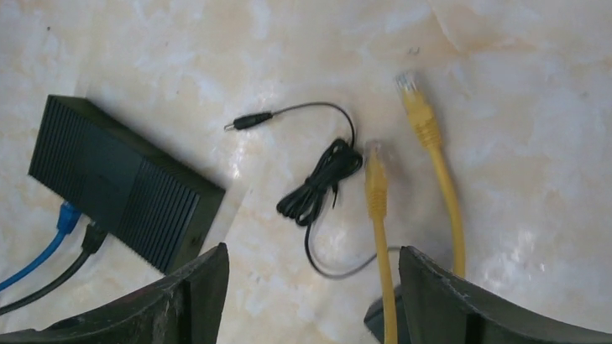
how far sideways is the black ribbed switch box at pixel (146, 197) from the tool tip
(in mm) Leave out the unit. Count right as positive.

-112

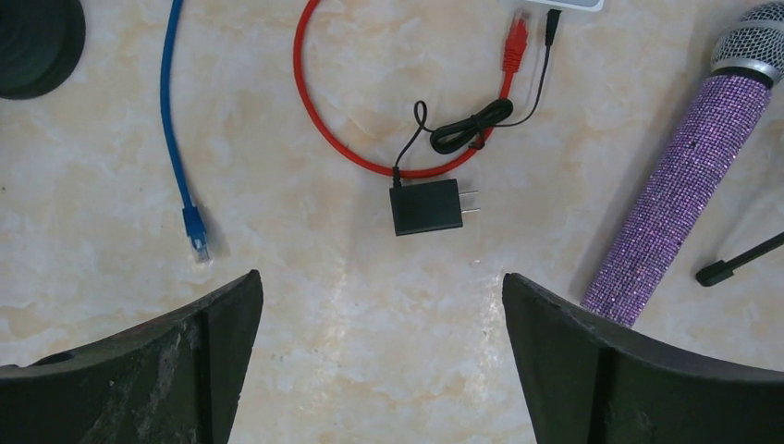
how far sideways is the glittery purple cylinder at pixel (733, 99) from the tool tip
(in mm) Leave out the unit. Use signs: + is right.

227

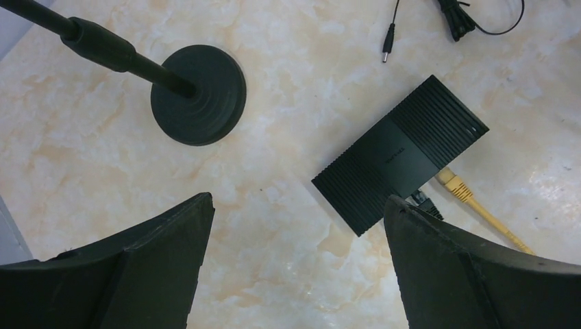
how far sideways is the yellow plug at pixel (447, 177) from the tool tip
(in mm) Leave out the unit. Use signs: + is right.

129

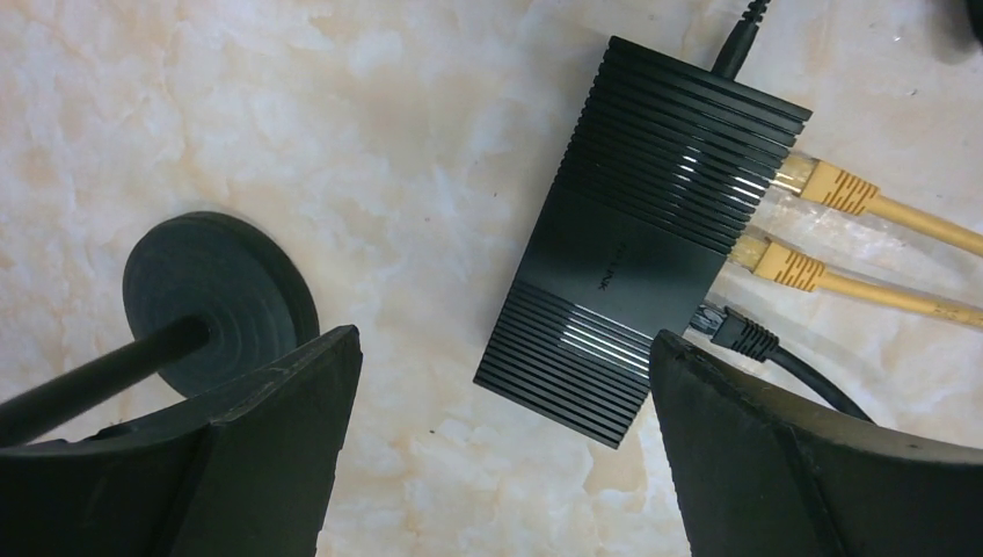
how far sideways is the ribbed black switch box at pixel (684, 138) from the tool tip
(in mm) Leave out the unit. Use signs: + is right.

59

